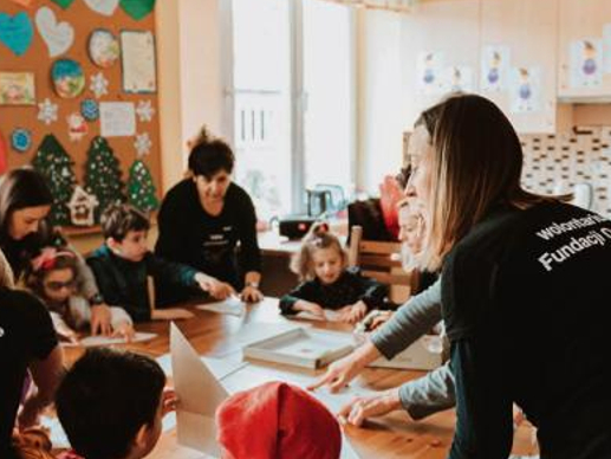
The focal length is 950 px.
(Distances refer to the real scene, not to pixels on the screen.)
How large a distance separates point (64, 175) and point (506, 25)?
3.26 meters

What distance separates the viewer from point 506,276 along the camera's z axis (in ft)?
4.30

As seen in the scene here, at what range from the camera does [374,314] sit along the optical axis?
2739 mm

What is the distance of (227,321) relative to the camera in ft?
9.79

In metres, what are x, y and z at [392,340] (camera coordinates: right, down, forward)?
(0.20, 0.26, 2.23)

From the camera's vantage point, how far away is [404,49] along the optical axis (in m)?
6.27

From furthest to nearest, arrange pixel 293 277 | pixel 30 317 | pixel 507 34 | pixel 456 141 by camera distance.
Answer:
1. pixel 507 34
2. pixel 293 277
3. pixel 30 317
4. pixel 456 141

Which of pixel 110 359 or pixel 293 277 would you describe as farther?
pixel 293 277

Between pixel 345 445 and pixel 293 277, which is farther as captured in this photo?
pixel 293 277

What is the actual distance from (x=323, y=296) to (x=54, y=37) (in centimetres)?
140

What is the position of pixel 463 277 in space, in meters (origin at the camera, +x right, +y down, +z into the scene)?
(0.22, 0.07, 1.33)

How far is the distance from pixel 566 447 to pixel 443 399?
1.96 ft

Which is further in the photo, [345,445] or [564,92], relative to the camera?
[564,92]

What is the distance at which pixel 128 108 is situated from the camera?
12.8 feet

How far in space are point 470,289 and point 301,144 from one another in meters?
4.70

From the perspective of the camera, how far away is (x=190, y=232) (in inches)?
144

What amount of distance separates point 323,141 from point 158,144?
7.64ft

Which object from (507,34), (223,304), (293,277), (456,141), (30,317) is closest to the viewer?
(456,141)

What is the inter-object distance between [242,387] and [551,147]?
4.41m

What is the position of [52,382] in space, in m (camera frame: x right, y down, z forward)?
(-0.50, 0.30, 1.85)

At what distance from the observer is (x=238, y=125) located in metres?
5.45

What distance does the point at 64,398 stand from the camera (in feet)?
4.89

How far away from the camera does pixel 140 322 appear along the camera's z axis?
2995mm
